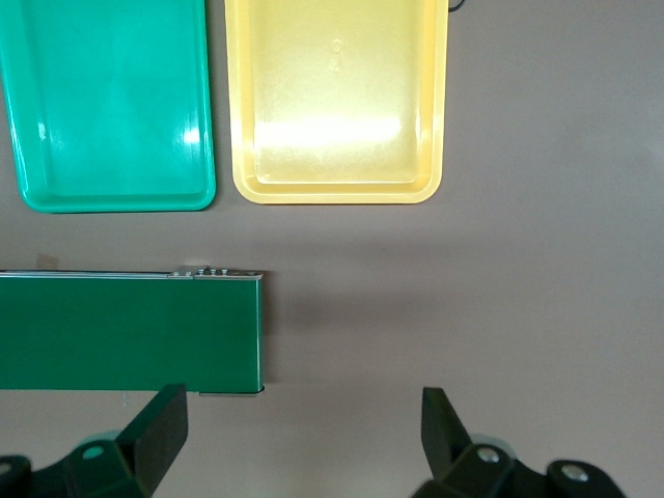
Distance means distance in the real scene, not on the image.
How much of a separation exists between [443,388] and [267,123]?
446 millimetres

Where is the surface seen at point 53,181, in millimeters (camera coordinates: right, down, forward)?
(-376, -93, 531)

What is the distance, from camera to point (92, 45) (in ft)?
1.647

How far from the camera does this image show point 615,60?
508 mm

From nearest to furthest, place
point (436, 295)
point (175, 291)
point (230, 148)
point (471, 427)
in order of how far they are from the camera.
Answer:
1. point (175, 291)
2. point (230, 148)
3. point (436, 295)
4. point (471, 427)

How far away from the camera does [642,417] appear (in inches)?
23.40

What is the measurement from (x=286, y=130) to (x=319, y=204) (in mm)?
105

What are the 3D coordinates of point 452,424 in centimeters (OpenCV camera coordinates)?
(3.5, 5.2, 11.9)

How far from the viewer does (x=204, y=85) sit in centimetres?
49.3

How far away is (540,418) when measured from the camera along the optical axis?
1.949 ft

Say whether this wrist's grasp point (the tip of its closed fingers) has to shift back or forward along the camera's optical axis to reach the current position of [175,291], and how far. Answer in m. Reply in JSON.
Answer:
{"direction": "forward", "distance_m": 0.325}

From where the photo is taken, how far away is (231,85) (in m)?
0.497

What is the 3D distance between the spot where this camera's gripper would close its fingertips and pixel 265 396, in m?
0.458

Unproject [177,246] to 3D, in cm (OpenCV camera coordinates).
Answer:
(-21.4, -0.6, 54.7)

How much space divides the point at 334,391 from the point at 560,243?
1.248ft

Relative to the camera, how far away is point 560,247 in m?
0.550

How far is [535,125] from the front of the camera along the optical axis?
0.521 metres

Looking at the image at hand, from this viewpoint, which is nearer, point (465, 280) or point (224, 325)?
point (224, 325)

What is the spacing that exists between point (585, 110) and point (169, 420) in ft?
1.947

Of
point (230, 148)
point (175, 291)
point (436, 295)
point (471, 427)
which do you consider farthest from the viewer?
point (471, 427)

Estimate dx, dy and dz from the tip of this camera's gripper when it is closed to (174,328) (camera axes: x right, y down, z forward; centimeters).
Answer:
(-18.8, 3.7, 33.3)

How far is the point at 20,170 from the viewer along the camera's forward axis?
50.6 cm

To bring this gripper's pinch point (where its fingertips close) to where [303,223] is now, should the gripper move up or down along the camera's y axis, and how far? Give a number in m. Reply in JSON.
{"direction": "up", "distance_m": 0.096}

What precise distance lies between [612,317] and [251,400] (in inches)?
21.01

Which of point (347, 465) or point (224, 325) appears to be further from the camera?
point (347, 465)

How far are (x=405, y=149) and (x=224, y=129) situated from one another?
0.777 feet

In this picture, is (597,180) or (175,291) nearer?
(175,291)
